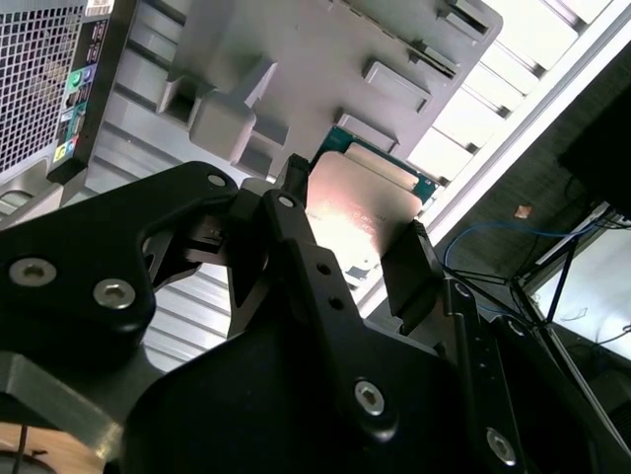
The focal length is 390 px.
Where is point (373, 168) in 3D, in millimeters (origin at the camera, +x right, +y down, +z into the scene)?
(23, -26, 151)

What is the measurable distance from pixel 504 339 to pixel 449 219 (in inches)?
12.13

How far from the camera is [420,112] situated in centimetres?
32.6

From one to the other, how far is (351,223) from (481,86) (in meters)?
0.252

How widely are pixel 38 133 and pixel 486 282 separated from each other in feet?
4.594

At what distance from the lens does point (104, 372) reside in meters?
0.063

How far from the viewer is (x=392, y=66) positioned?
316 millimetres

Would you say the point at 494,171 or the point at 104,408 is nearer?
the point at 104,408

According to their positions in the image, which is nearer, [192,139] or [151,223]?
[151,223]

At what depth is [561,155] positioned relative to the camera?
4.003 feet

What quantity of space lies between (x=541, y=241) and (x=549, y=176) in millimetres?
247

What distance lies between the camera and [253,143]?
14.00 inches

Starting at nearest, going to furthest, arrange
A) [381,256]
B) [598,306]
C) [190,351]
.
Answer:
[381,256] < [190,351] < [598,306]

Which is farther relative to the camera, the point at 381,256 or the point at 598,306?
the point at 598,306

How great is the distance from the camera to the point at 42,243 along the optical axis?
67 mm

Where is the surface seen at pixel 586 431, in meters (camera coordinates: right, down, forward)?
(0.060, 0.044, 0.086)

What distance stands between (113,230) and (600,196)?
1.285 metres

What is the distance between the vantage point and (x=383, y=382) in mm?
68

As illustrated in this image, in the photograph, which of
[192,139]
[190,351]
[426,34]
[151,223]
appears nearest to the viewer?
[151,223]

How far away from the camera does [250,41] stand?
0.311m

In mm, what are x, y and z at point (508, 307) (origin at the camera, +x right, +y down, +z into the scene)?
(679, 254, 1360)

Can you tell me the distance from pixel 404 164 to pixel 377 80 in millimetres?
186

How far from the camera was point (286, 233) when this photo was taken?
97 mm
